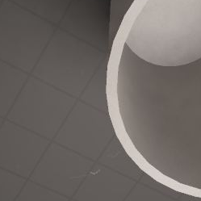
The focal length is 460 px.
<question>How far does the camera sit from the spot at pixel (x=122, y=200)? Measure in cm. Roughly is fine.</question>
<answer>Approx. 25 cm.</answer>
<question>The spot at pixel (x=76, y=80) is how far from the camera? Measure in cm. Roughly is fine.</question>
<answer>Approx. 22 cm.</answer>
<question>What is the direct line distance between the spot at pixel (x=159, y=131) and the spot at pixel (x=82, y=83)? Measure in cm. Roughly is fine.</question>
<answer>Approx. 7 cm.</answer>
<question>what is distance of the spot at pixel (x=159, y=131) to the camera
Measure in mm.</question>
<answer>Approx. 162 mm.</answer>
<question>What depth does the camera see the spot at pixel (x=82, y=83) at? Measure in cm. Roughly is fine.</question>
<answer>Approx. 22 cm.</answer>
